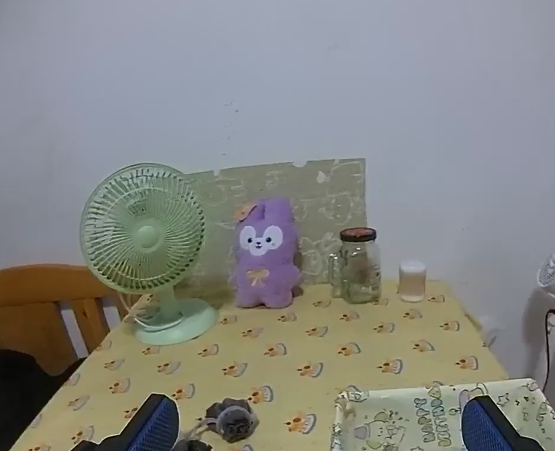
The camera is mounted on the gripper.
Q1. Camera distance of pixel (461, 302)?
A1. 790 mm

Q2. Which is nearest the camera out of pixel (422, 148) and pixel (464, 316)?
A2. Pixel (464, 316)

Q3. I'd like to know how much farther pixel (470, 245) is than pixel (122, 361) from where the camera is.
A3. 192 mm

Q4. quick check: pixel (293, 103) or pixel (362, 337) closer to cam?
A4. Pixel (362, 337)

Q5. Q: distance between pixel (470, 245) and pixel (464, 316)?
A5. 240 mm

